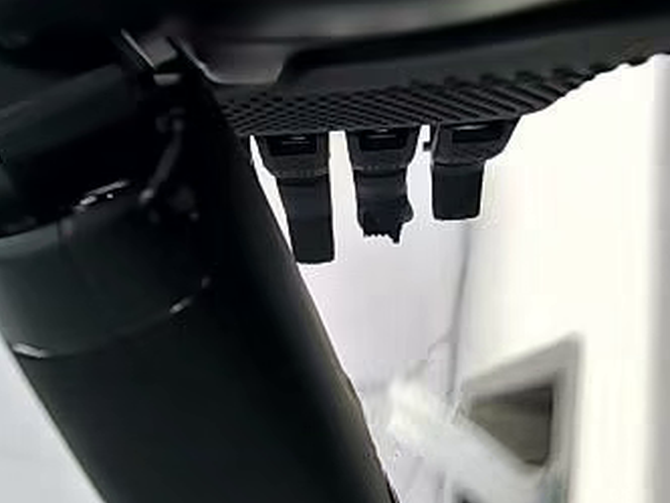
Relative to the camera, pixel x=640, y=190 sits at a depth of 9.8 in.
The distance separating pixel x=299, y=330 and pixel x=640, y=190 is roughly 8.7 in.
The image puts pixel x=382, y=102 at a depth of 3.0 in.
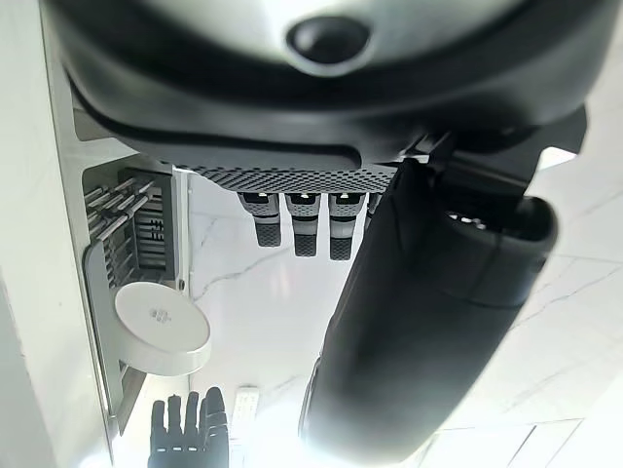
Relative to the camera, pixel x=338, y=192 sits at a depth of 4.8 in.
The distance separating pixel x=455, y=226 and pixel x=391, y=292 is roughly 0.8 in.
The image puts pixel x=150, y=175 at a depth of 18.9 in.
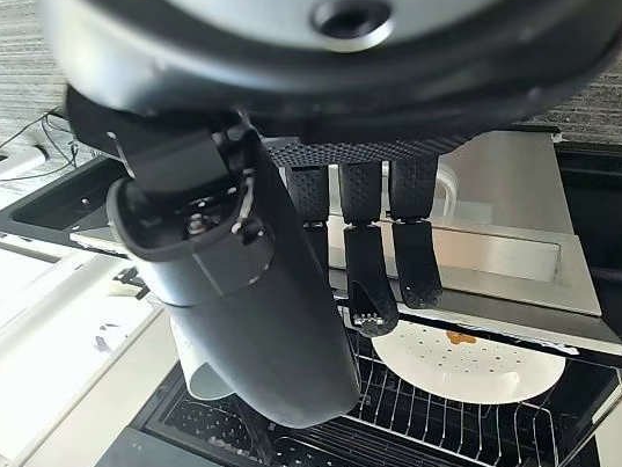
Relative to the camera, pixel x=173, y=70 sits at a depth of 1.9 in.
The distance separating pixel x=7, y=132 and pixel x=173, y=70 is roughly 57.7 in.
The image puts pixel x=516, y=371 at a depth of 14.3 in.
